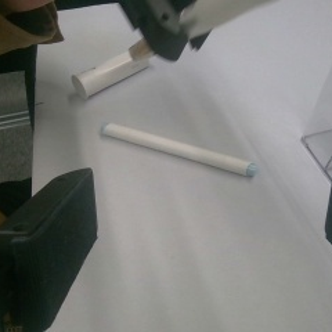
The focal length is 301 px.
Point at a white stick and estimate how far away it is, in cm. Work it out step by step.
Position in the image: (176, 148)
Edge pixels: (105, 127), (254, 171)
Size in the image = √((254 − 105)² + (171 − 127)²) = 155 px
True size ≈ 14.1 cm
Distance = focal length × true size ÷ size in the image = 301 × 14.1 ÷ 155 = 27.4 cm
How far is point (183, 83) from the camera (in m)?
0.337
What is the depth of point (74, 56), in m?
0.370
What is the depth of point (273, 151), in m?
0.276
